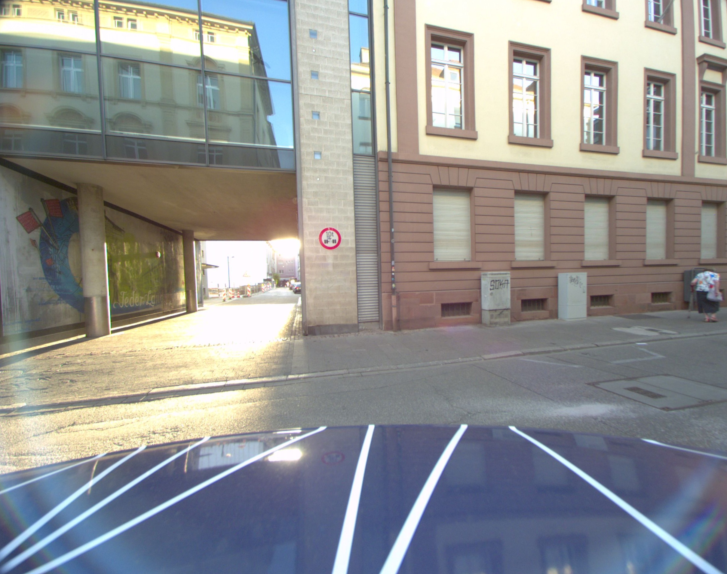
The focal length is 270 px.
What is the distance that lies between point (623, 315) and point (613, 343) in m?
3.97

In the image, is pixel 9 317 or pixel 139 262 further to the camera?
pixel 139 262

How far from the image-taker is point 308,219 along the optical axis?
689 cm

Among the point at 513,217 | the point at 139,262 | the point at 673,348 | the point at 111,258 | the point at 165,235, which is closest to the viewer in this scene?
the point at 673,348

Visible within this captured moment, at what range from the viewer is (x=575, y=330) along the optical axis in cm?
764

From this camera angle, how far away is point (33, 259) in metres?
6.84

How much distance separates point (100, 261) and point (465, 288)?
1032cm

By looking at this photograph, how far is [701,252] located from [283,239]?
1968cm

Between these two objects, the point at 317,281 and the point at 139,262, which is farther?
the point at 139,262

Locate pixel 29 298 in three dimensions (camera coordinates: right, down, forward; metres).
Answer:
(-7.83, 0.26, 6.68)

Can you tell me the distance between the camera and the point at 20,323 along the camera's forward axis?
6484 millimetres

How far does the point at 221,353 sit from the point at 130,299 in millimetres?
7004

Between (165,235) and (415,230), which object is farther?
(165,235)

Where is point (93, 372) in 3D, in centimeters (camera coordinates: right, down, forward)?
(-503, 159, 527)

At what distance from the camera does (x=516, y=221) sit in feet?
27.4

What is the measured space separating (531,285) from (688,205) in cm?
730

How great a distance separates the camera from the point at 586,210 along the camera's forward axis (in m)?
8.64

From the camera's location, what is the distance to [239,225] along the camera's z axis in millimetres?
12875

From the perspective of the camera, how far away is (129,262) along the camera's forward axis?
34.4 feet

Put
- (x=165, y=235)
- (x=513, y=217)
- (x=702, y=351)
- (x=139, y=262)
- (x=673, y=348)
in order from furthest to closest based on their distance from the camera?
1. (x=165, y=235)
2. (x=139, y=262)
3. (x=513, y=217)
4. (x=673, y=348)
5. (x=702, y=351)

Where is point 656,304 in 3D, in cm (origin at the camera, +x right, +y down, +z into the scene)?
(1062, 64, 954)

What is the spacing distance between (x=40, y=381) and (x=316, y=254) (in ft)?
17.9

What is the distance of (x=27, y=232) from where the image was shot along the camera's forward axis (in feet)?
22.1
